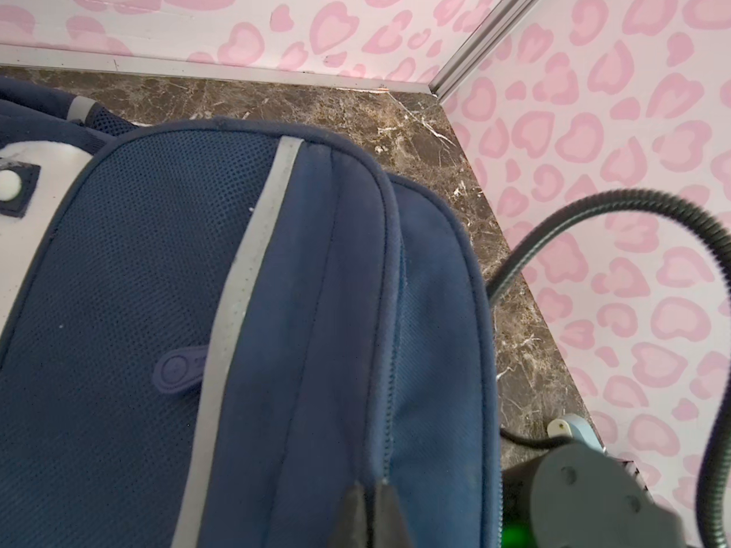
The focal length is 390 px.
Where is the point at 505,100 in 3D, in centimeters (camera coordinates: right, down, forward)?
(25.1, -28.9, 70.1)

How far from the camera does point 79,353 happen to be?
0.494ft

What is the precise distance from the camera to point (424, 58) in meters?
0.68

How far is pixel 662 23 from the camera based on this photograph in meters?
0.53

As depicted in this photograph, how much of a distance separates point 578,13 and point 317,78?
40.6 cm

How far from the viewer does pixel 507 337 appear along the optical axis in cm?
59.3

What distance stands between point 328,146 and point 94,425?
0.13m

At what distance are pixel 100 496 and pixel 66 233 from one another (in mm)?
102

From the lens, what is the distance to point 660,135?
558mm

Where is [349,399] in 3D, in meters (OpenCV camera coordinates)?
(-0.004, 0.033, 0.108)

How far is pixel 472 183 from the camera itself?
69.0 cm

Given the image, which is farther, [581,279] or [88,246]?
[581,279]

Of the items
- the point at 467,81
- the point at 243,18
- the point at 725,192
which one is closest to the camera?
the point at 243,18

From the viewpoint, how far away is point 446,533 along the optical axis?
9.8 centimetres

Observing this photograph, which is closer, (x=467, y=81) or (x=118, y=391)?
(x=118, y=391)

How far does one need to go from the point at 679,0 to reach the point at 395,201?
0.64m

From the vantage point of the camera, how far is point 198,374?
0.14 metres

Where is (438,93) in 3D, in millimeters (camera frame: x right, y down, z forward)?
(142, -325, 758)

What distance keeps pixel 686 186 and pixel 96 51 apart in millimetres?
752

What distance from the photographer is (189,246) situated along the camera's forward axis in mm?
155

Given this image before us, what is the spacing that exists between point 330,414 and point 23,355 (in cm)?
13.5

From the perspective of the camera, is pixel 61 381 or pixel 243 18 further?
pixel 243 18

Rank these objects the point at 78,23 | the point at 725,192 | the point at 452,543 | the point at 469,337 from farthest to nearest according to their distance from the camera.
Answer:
1. the point at 725,192
2. the point at 78,23
3. the point at 469,337
4. the point at 452,543
